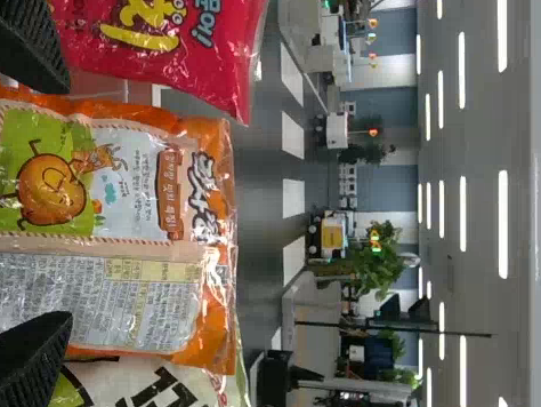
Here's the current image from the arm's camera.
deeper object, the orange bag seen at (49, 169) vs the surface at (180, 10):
the surface at (180, 10)
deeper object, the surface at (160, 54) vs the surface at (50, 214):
the surface at (160, 54)
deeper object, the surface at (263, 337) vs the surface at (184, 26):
the surface at (263, 337)
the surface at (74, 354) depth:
27 centimeters
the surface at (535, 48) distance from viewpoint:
24 centimeters
